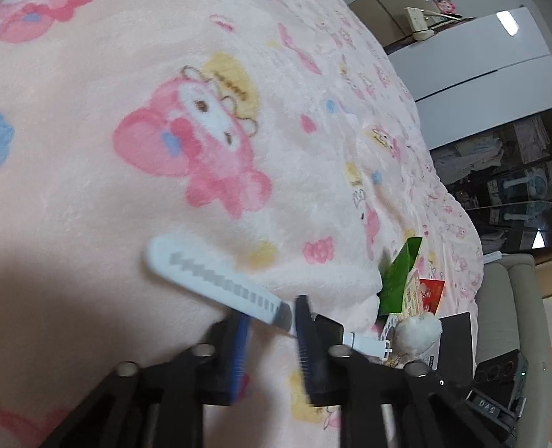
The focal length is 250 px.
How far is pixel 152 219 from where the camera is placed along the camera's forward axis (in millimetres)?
82

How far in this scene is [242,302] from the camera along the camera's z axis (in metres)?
0.100

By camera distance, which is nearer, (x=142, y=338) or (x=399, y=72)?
(x=142, y=338)

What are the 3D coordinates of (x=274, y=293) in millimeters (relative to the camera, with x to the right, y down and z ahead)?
(0, 34, 121)

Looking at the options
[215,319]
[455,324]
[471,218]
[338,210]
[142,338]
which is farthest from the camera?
[471,218]

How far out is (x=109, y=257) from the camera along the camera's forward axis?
7.1 centimetres

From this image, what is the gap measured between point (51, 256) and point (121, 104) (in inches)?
2.45

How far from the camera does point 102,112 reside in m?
0.072

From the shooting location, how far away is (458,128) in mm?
1373

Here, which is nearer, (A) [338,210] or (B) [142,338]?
(B) [142,338]

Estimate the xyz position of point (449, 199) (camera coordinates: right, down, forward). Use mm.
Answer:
(821, -126, 991)

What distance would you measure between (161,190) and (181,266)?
29mm

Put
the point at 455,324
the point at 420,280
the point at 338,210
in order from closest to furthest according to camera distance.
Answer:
the point at 338,210
the point at 420,280
the point at 455,324

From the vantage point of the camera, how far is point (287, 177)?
146mm

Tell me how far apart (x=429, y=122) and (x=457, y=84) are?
387mm

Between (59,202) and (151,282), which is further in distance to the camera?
(151,282)

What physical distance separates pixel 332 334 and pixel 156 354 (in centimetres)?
6.9

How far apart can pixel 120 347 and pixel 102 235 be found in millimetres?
40

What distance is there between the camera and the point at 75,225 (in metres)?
0.063

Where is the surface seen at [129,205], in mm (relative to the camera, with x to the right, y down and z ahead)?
(-50, -7, 76)

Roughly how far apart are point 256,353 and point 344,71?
1.508ft

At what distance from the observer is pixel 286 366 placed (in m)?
0.114

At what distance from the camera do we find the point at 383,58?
0.746 meters
